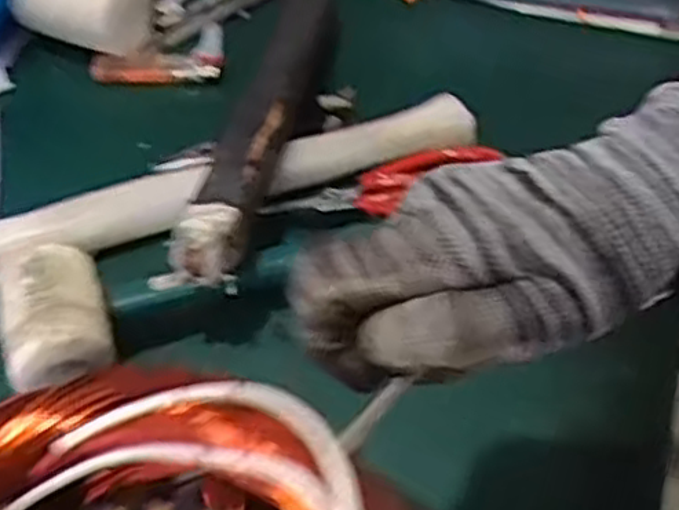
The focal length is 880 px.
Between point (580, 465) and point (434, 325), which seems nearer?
point (434, 325)

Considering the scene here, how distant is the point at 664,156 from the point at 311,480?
0.497 ft

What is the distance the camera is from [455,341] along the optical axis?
0.808 feet

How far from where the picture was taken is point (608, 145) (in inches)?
10.83

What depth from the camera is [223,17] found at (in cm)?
64.6

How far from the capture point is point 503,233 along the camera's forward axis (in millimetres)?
248

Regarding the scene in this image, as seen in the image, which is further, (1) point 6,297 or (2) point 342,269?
(1) point 6,297

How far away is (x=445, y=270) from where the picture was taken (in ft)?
0.826

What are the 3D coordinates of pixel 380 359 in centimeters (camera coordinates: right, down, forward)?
(1.2, 3.0, 25.4)

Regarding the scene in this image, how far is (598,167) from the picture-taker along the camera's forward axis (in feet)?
0.884

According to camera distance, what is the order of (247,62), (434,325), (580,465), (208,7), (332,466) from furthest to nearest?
(208,7) > (247,62) > (580,465) > (434,325) > (332,466)

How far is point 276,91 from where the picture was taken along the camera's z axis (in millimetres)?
536

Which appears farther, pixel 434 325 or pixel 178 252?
pixel 178 252

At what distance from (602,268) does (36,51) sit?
494mm

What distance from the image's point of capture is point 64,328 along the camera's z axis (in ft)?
1.301

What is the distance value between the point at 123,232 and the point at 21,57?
0.703 feet

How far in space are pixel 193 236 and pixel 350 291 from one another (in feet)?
0.581

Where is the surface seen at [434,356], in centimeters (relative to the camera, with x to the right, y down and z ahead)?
(2.7, 2.9, 24.9)

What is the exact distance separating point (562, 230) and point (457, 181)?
3.8cm

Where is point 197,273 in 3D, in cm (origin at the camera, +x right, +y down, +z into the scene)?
(-6.7, 0.9, 42.2)

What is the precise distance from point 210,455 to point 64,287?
231 mm

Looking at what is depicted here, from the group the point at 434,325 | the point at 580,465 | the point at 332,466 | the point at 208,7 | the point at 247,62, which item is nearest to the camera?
the point at 332,466

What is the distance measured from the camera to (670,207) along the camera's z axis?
0.860 feet
